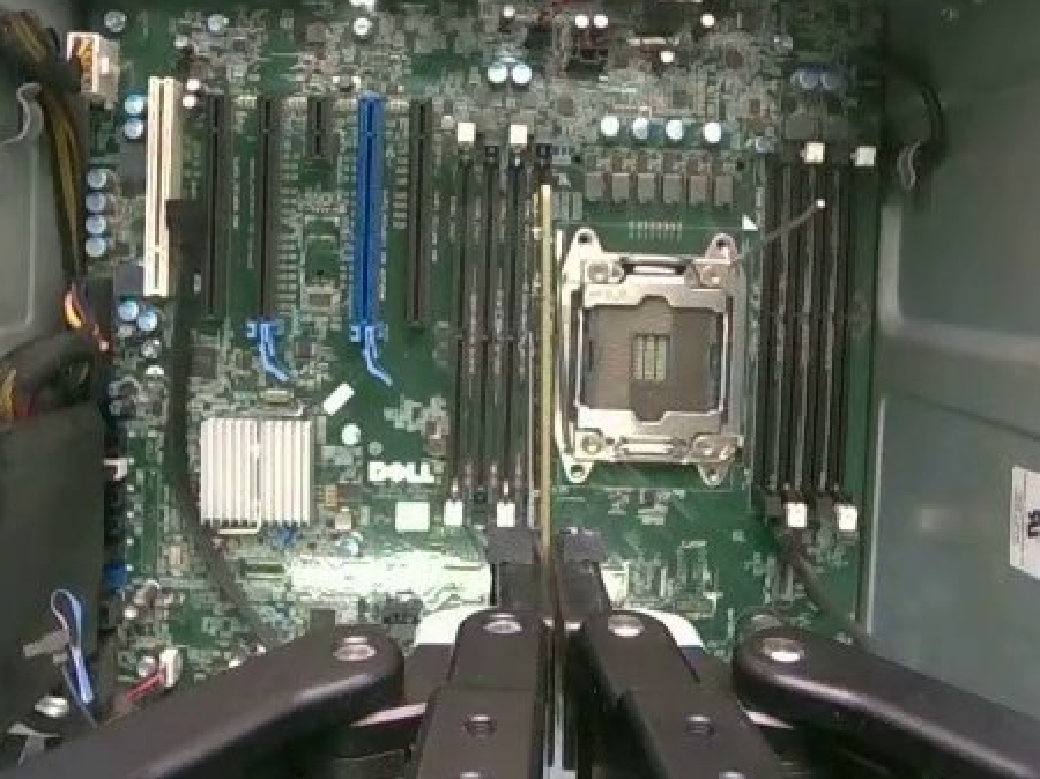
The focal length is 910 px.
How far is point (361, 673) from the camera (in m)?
0.096
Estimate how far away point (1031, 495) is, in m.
0.265
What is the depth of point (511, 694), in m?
0.092
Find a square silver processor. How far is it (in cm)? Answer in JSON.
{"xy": [652, 324], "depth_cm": 36.9}
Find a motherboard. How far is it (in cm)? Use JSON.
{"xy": [484, 285], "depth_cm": 36.9}
